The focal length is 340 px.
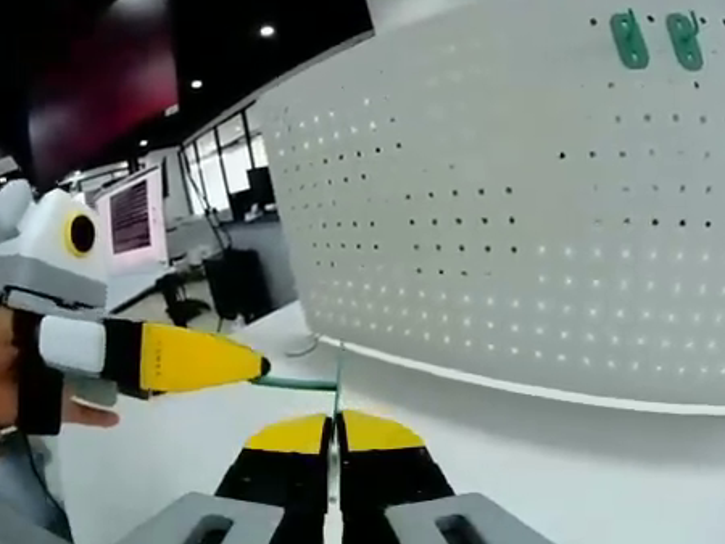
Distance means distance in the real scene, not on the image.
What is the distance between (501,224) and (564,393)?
0.600 ft

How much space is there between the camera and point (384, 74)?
29.1 centimetres

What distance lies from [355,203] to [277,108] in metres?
0.171

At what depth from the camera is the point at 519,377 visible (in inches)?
12.36

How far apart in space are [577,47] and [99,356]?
0.344 metres

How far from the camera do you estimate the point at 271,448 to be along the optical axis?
7.9 cm

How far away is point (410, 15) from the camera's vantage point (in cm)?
219.0

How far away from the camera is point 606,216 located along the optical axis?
0.704 feet

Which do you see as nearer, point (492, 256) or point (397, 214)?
point (492, 256)

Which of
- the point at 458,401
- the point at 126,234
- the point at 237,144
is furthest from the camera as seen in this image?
the point at 237,144

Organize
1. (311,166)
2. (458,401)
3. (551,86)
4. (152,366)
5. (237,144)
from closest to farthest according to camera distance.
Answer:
(152,366) < (551,86) < (458,401) < (311,166) < (237,144)

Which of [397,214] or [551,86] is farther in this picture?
[397,214]

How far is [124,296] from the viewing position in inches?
21.76

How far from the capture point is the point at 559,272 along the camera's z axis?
0.841 feet

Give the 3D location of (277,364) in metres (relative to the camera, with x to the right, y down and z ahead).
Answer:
(-0.118, 0.133, 0.461)

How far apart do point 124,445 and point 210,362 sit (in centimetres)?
33.8

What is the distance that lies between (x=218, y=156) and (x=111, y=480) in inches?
229.19

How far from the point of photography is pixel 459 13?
0.220 meters

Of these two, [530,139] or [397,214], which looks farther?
[397,214]

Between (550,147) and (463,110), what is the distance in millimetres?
81

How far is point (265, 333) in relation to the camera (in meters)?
0.565

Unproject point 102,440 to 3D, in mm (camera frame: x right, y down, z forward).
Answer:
(-323, 223, 299)

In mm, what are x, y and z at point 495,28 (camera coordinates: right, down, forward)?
(114, -195, 209)
